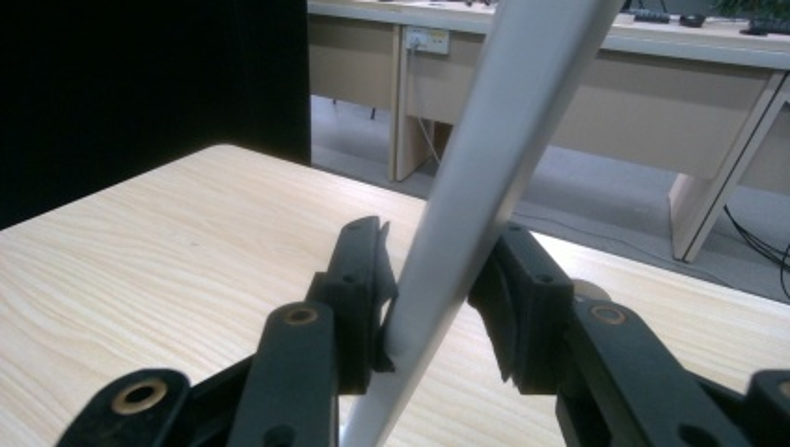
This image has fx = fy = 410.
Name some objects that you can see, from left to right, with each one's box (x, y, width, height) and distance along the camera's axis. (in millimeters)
wooden office desk: [0, 147, 790, 298]; 385 mm
wooden office desk: [309, 0, 481, 261]; 1235 mm
white power strip: [406, 26, 43, 28]; 1524 mm
black keyboard: [630, 9, 41, 15]; 1372 mm
black computer mouse: [680, 13, 26, 15]; 1307 mm
black keyboard: [747, 19, 43, 16]; 1233 mm

